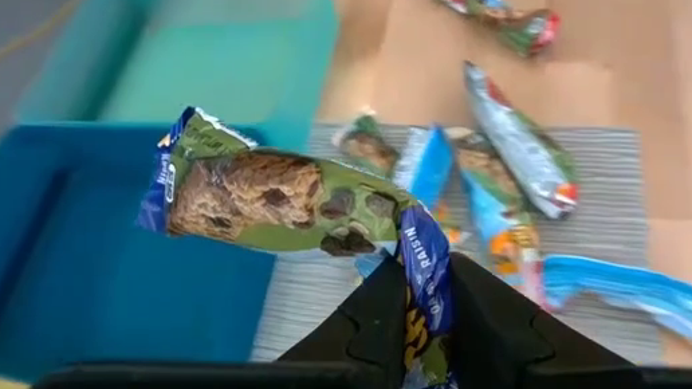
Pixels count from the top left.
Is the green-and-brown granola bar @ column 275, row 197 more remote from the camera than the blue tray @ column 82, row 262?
No
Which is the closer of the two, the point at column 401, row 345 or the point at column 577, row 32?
The point at column 401, row 345
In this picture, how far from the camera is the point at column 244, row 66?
43.5cm
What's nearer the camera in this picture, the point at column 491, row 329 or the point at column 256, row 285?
The point at column 491, row 329
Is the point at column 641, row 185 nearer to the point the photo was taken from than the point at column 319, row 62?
Yes
